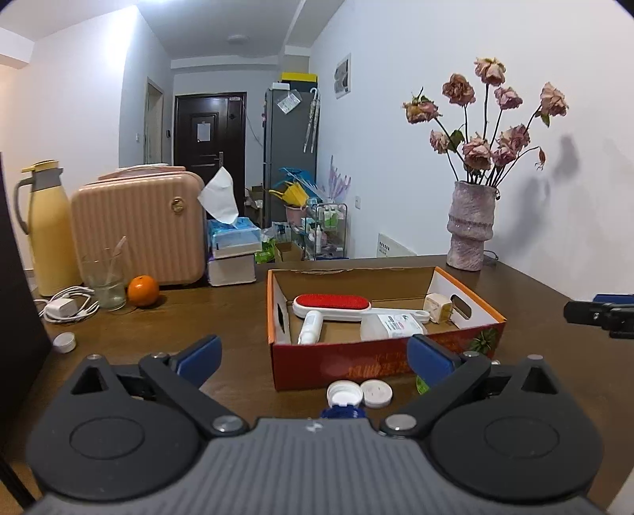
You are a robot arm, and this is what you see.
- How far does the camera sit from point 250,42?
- 313.4cm
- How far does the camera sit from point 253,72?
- 393.0cm
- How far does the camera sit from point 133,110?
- 230.2cm
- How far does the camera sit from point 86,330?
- 39.0cm
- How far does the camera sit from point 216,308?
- 51.0cm
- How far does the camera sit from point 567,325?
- 44.8cm
